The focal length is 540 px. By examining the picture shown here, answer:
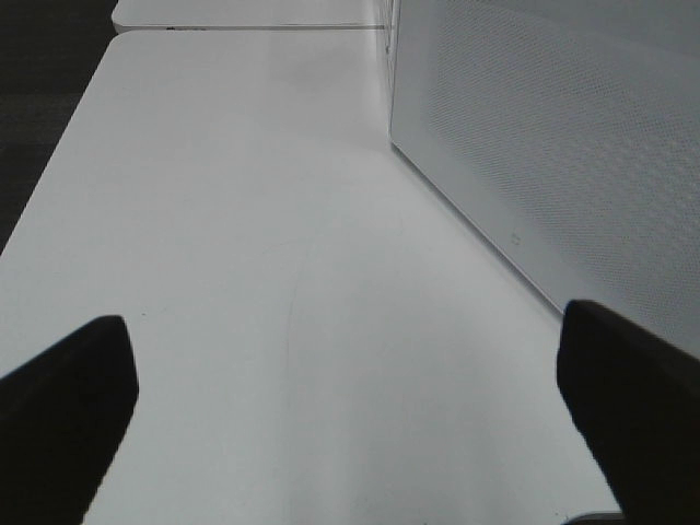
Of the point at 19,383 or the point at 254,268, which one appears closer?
the point at 19,383

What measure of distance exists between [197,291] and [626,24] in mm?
345

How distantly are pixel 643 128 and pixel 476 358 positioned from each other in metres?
0.191

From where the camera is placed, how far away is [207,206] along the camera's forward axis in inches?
19.81

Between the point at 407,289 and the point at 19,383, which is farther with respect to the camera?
the point at 407,289

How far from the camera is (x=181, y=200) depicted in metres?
0.508

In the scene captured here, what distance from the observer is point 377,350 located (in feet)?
1.313

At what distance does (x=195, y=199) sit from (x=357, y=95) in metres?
0.221

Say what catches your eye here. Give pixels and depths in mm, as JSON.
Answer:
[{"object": "white dotted panel", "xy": [547, 143], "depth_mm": 353}]

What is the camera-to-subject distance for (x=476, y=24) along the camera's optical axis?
375 mm

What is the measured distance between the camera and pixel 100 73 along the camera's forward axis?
0.652m

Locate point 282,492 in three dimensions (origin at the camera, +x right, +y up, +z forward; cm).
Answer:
(-4.1, -15.8, 33.9)

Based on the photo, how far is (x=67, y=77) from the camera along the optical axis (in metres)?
2.040

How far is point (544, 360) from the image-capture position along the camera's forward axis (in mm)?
392

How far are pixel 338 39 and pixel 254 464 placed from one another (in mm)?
523

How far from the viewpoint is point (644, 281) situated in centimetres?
32.5

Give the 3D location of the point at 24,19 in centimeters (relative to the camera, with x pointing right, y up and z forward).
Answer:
(-139.8, 95.0, 235.4)

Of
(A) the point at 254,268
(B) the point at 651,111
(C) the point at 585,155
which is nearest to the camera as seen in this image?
(B) the point at 651,111
